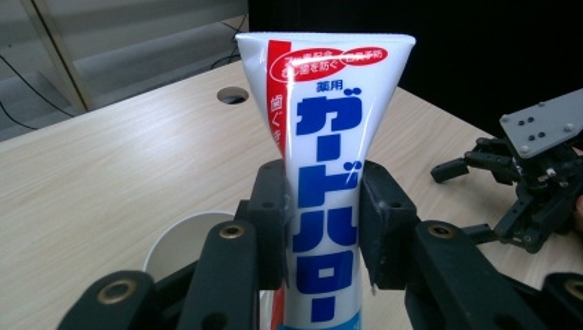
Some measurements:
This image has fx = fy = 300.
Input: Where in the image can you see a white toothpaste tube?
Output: 323,136
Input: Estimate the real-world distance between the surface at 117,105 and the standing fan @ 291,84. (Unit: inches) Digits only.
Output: not found
